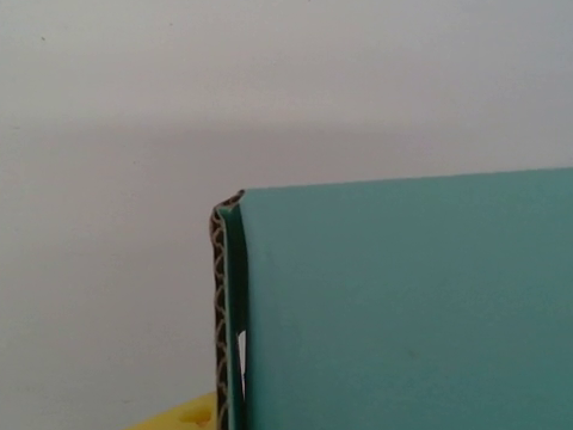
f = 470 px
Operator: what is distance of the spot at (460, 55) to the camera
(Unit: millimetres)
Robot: It's about 399 mm away.
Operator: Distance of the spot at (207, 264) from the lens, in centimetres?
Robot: Looks like 22.4 cm.
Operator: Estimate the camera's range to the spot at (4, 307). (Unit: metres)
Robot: Around 0.181 m.
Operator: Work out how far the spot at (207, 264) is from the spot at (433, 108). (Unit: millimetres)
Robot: I'd say 216 mm.
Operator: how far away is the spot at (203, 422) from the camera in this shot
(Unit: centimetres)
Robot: The camera is 7.5 cm from the spot at (203, 422).
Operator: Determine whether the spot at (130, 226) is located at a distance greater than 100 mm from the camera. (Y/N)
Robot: Y.
